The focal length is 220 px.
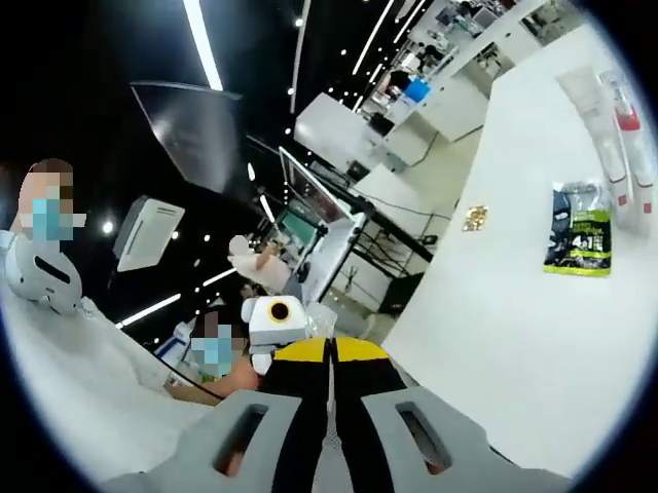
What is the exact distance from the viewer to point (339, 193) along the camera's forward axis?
65.0 centimetres

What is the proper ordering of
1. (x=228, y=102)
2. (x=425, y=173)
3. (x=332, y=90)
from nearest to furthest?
1. (x=228, y=102)
2. (x=425, y=173)
3. (x=332, y=90)

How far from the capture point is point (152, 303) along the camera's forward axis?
305.6 cm

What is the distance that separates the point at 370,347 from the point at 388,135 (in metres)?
3.732

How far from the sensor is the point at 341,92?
4674 millimetres

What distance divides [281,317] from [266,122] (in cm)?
426.7

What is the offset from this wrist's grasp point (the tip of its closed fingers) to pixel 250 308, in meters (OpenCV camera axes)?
(-0.119, 0.034, 0.141)

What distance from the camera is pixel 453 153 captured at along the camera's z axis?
2.299m

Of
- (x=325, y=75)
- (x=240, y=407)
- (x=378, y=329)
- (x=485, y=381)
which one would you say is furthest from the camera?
(x=325, y=75)

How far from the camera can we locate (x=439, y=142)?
300.0 centimetres

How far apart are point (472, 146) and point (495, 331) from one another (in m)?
2.527

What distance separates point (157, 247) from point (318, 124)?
12.452 ft

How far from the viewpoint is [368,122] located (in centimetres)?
328.8

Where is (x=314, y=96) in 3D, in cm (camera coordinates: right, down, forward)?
(-37.9, -334.1, 415.3)

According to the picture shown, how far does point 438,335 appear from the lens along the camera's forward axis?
311mm

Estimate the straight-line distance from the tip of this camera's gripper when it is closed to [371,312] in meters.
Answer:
1.990

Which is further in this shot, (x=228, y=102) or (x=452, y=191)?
(x=452, y=191)

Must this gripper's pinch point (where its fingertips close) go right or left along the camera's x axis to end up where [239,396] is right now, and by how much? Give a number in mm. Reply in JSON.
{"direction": "left", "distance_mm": 41}

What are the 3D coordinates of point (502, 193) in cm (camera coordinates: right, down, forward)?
(35.4, -10.0, 33.8)

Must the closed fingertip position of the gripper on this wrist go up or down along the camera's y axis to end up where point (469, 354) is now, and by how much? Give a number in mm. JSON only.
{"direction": "down", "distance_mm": 104}

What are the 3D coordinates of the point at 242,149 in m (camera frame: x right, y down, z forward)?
(-0.224, -0.235, 0.483)

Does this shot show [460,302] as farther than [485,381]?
Yes

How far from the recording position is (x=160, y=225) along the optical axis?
6.622ft

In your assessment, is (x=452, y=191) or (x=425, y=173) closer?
(x=452, y=191)

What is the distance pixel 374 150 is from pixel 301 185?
3879 millimetres

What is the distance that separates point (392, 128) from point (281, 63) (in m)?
2.080

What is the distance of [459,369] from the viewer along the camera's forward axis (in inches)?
9.04
